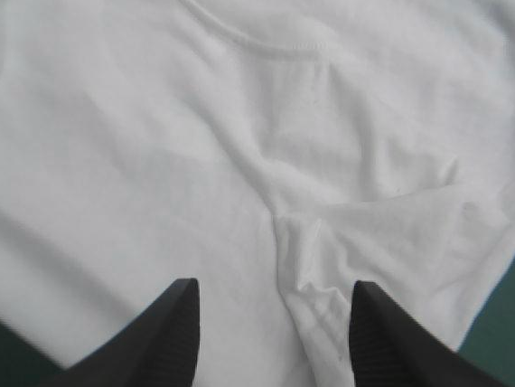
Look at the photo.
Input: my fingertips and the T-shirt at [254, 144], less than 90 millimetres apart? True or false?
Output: false
